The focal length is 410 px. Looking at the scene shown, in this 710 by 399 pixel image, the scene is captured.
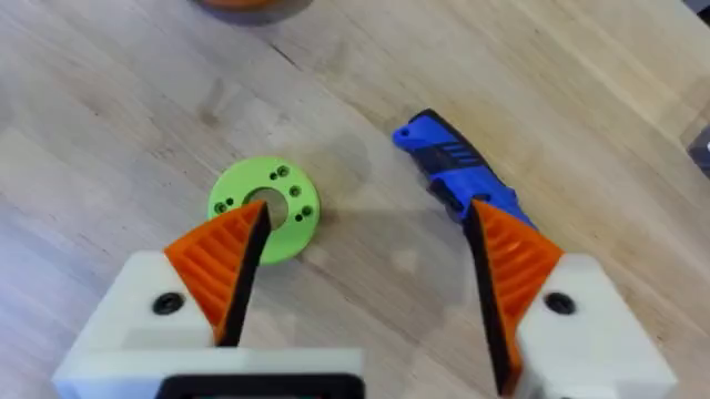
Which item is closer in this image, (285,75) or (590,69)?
(285,75)

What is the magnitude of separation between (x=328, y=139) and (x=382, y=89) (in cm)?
6.8

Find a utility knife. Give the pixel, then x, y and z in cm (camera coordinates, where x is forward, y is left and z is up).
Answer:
(460, 176), at (34.1, -8.5, 1.4)

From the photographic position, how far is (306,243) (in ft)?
1.10

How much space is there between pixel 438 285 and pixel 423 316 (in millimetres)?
31

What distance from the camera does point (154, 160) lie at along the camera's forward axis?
1.104 feet

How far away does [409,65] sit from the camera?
37.8 centimetres

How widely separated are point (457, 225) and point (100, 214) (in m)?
0.30

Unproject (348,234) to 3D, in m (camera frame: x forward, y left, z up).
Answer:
(0.360, 0.010, -0.036)

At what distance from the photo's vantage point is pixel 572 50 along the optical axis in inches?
16.03

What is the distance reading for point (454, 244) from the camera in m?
0.38

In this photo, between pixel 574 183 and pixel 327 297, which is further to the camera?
pixel 574 183

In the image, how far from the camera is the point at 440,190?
1.159 feet

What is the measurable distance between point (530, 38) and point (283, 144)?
0.26 meters

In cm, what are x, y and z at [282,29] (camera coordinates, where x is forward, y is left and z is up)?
(36.0, 6.9, 14.6)

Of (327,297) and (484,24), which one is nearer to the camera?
(327,297)

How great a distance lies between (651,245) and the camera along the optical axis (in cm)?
40.9

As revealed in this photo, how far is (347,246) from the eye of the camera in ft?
1.18

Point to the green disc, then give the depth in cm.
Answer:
(240, 183), 32.7 cm
